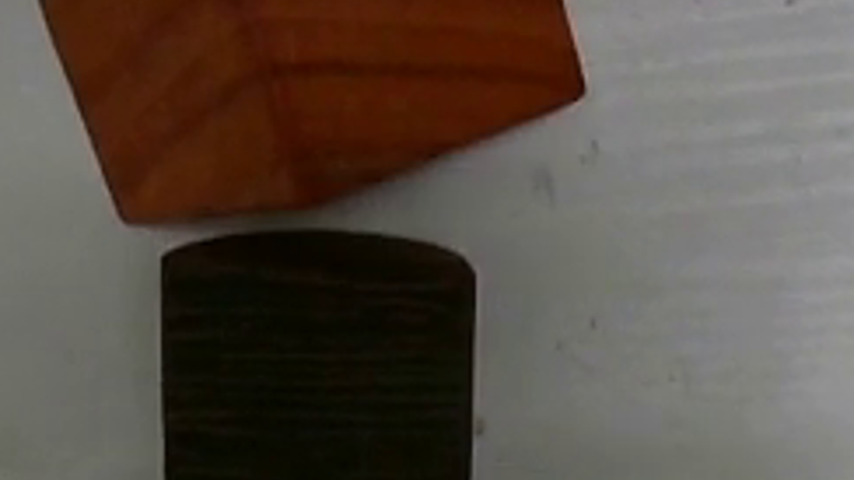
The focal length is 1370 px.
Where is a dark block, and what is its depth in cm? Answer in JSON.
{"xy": [313, 348], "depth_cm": 15.3}
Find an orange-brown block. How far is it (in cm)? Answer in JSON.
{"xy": [281, 54], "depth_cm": 13.4}
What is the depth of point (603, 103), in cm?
16.2
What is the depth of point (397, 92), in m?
0.14
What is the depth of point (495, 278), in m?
0.17
